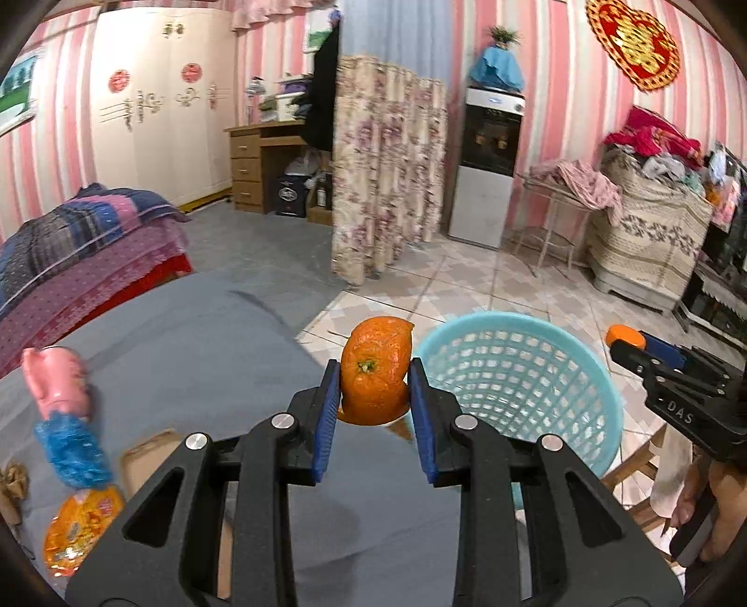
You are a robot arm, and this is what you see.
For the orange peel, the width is 2.5 centimeters.
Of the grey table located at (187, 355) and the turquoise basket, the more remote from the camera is the turquoise basket.
